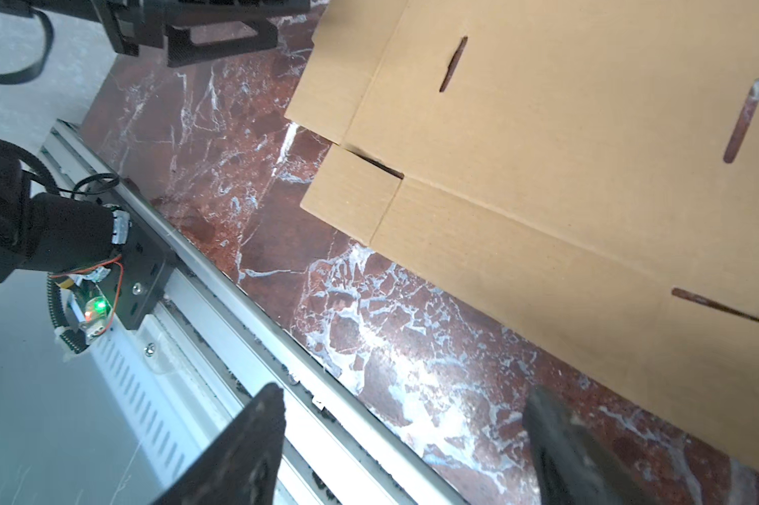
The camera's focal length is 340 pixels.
- What is the plain tan cardboard paper box seen at (x=559, y=197)'s position relative to the fingertips, in the tool frame?
- Right 0.084m, up 0.012m, forward 0.095m.
